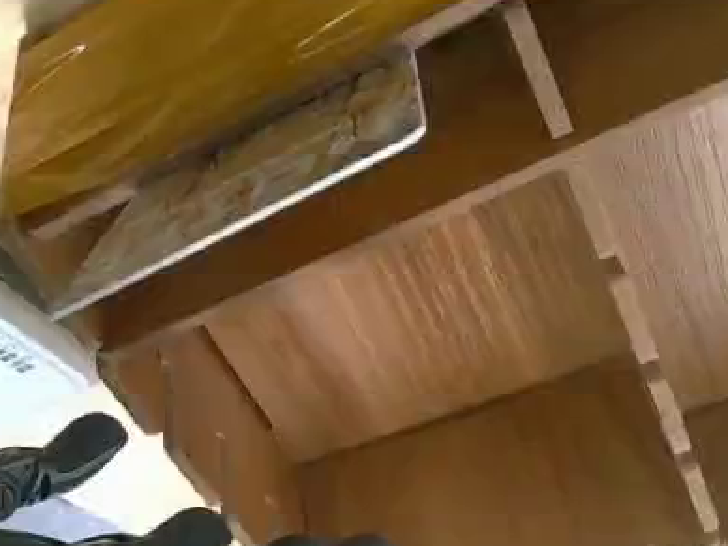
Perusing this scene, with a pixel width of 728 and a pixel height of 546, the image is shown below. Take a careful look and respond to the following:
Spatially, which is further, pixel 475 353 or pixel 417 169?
pixel 475 353

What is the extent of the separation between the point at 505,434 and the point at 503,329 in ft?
0.10

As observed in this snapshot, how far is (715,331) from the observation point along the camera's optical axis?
25.6 cm

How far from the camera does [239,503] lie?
20.6 cm

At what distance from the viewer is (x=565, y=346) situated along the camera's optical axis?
252 millimetres

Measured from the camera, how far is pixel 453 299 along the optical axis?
23.8cm

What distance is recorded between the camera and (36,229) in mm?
157

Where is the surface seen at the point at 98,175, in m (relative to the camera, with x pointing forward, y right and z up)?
(0.158, -0.053, 0.020)

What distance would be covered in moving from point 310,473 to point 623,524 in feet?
0.30

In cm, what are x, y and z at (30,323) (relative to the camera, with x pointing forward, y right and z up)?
(24.0, -10.4, -1.5)

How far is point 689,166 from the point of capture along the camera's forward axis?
225mm

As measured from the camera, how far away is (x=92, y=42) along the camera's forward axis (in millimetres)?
184

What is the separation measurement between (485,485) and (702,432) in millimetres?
70

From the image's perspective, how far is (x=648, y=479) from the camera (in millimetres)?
231

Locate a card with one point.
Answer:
(242, 173)

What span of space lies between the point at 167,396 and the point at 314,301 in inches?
2.25

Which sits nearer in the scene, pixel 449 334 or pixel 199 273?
pixel 199 273
